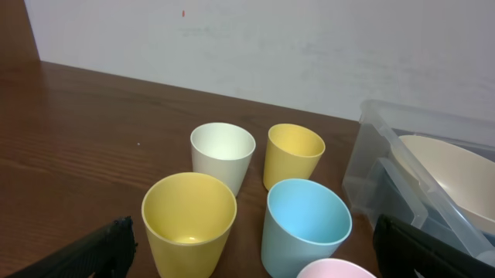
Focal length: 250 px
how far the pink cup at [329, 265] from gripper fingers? Approx. 0.142 m.
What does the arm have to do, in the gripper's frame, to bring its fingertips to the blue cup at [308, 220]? 0.064 m to the right, 0.126 m down, 0.134 m forward.
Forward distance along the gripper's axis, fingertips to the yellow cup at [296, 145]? Approx. 0.247 m.
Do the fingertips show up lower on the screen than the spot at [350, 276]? No.
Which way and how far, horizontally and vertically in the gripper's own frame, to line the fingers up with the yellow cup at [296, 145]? 0.068 m to the right, 0.093 m down.
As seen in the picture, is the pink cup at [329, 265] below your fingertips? Yes.
